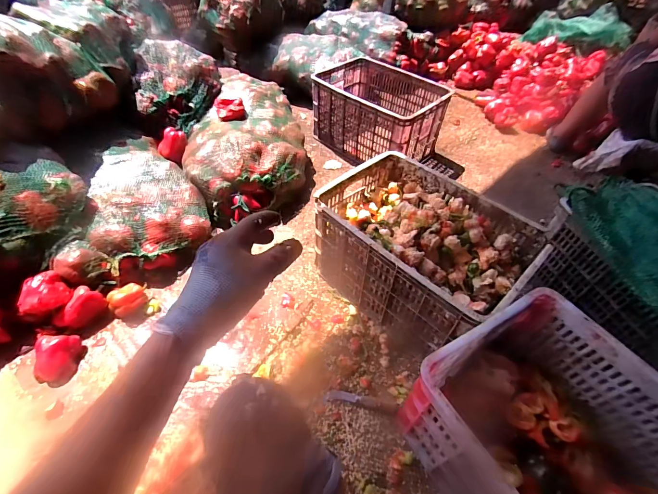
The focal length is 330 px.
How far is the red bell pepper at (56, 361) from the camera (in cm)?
80.9
